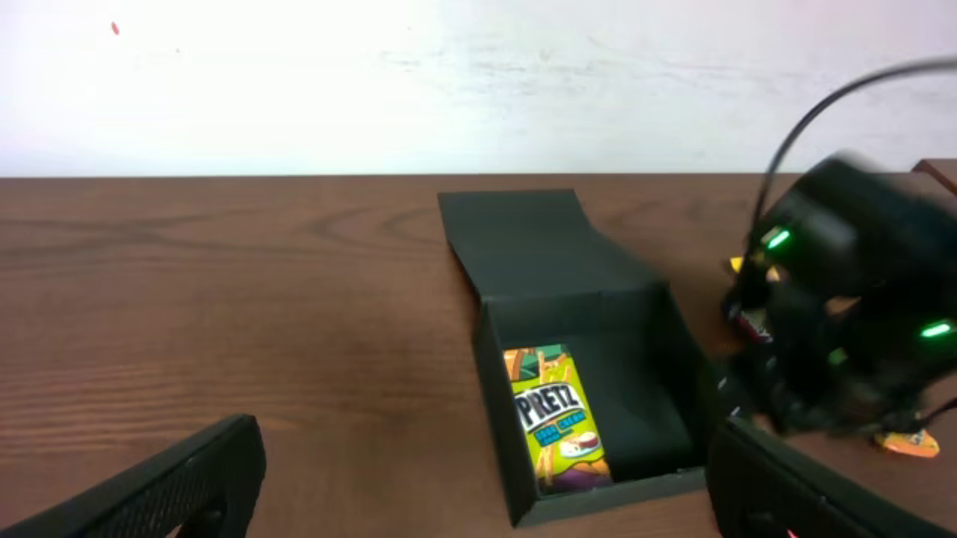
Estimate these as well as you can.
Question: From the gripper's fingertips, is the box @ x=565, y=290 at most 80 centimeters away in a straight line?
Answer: yes

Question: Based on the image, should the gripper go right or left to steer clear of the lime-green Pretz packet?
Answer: left

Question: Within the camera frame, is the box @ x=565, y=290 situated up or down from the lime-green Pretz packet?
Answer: up

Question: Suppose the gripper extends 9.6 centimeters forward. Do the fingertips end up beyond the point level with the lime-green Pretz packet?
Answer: no

